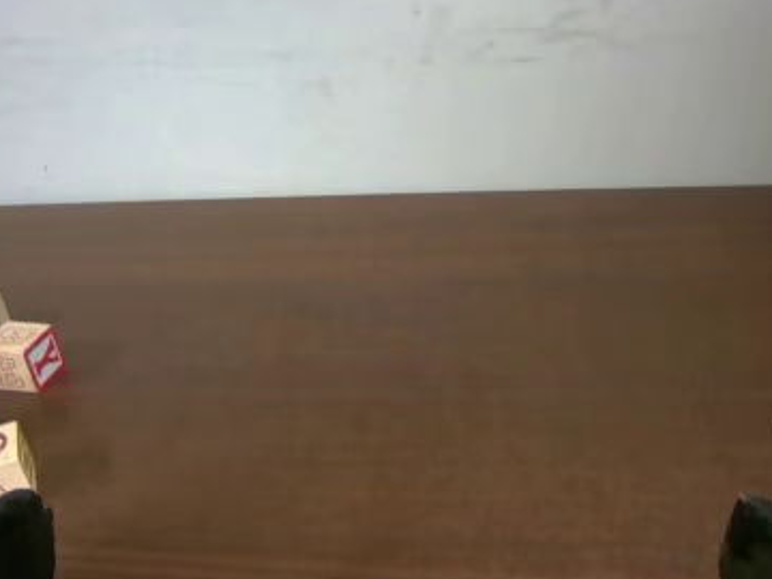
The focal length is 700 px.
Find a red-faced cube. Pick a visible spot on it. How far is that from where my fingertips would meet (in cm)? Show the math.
Where the fingertips would meet: pixel (382, 529), depth ≈ 9.5 cm
Red-faced cube: pixel (20, 352), depth ≈ 38.9 cm
Ahead = object depth - fingertip depth = 38.9 - 9.5 = 29.4 cm
Right of the fingertips ≈ -20.4 cm
Down from the fingertips ≈ 0.9 cm
Straight-line distance = √(ahead² + right² + down²) = √(29.4² + (-20.4)² + 0.9²) = 35.8 cm
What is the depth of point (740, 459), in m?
0.332
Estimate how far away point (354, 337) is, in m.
0.440
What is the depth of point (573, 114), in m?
0.594
